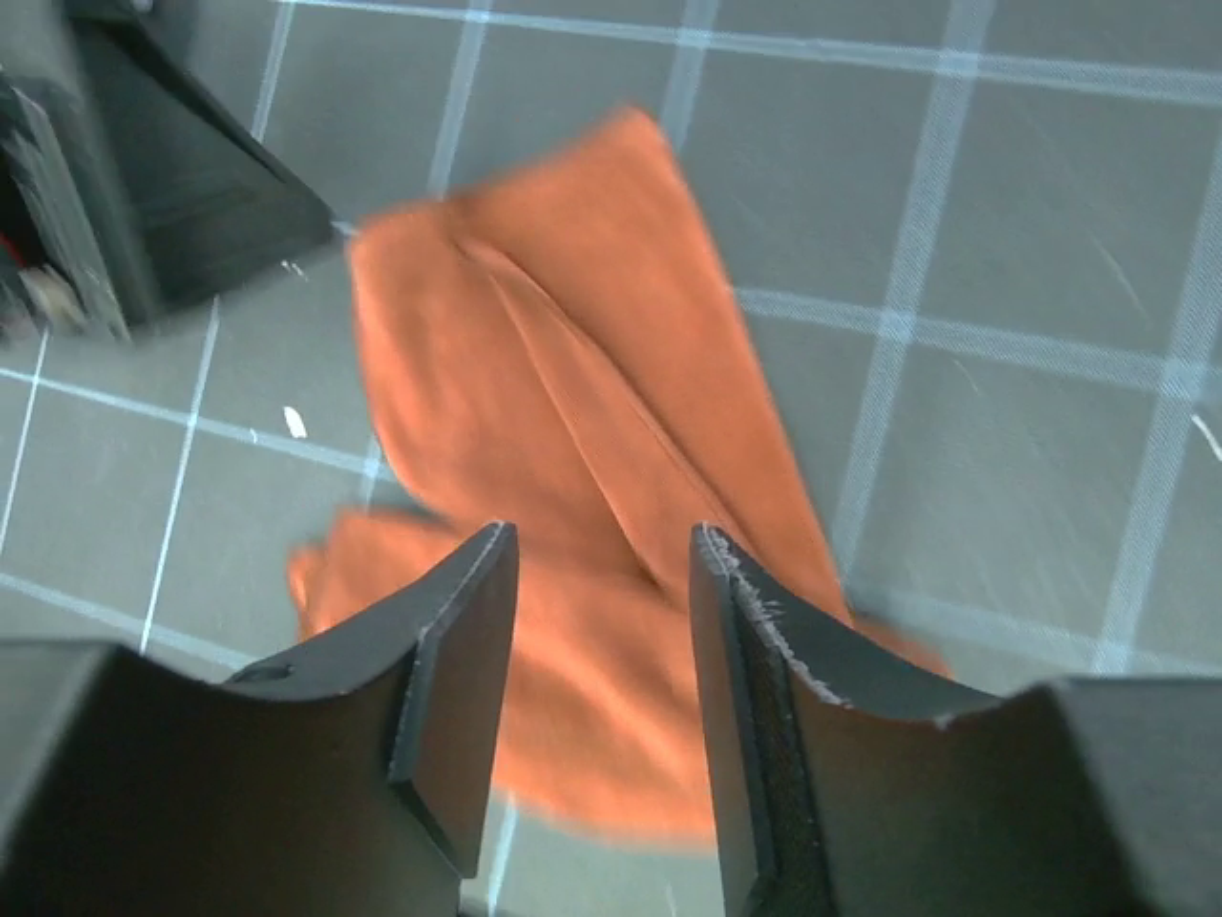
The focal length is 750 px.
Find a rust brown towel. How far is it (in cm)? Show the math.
Pixel: (566, 386)
Edges: (422, 204), (658, 840)
Size in pixels = sqrt((658 - 422)**2 + (840 - 204)**2) = 678 px
Real size ~ 29.2 cm
Depth = focal length * real size / size in pixels = 750 * 29.2 / 678 = 32.3 cm
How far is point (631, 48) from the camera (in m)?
0.33
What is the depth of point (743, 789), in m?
0.09
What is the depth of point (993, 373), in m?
0.29
